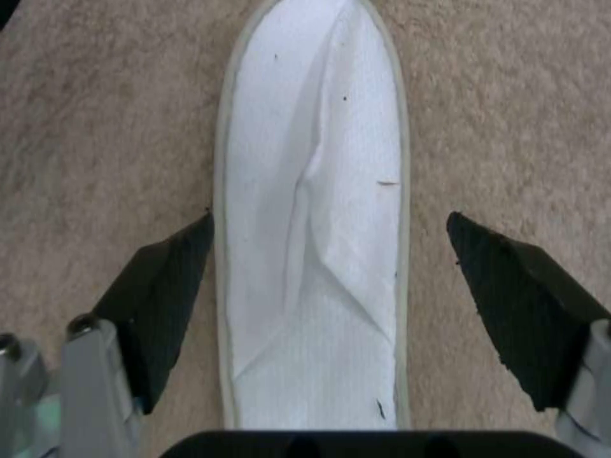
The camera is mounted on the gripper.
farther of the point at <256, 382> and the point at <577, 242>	the point at <577, 242>
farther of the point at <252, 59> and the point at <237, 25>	the point at <237, 25>
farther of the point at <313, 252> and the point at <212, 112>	the point at <212, 112>
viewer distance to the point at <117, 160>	7 inches
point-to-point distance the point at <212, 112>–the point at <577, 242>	9 inches
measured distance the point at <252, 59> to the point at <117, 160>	4 inches
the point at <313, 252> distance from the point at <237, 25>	5 inches
